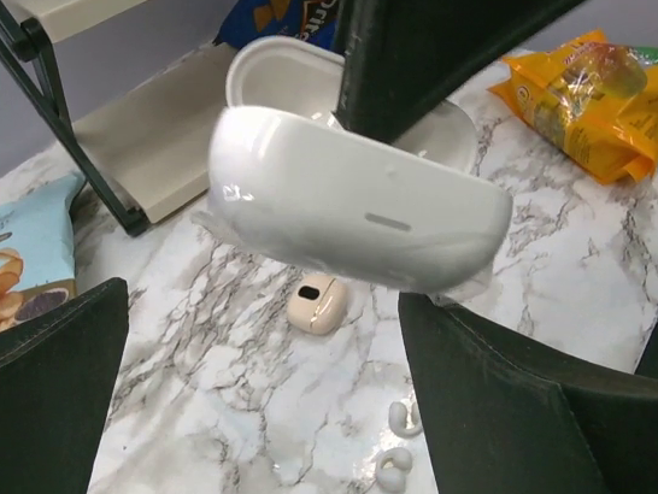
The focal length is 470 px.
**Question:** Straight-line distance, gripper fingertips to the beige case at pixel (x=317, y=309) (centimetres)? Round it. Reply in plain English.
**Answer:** The Euclidean distance from the gripper fingertips to the beige case at pixel (x=317, y=309) is 25 cm.

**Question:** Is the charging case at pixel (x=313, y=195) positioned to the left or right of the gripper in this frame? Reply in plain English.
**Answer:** With respect to the fingers, the charging case at pixel (x=313, y=195) is located on the right.

